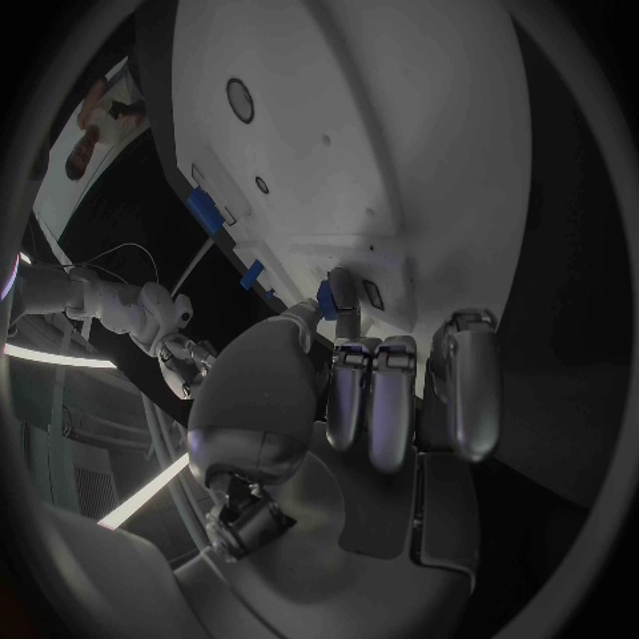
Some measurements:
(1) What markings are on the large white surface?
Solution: Dark-outlined ovals
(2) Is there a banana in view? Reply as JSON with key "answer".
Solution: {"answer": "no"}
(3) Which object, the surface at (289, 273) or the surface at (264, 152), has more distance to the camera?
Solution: surface at (289, 273)
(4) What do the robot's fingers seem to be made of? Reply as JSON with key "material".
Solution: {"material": "metal"}
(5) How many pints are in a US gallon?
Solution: There are 8 US pints in a US gallon.
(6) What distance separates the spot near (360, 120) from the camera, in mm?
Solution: 45
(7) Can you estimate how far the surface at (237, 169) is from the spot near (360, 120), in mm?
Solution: 125
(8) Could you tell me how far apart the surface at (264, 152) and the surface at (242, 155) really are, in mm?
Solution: 32
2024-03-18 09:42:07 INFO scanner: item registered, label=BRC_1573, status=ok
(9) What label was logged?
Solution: BRC_1573
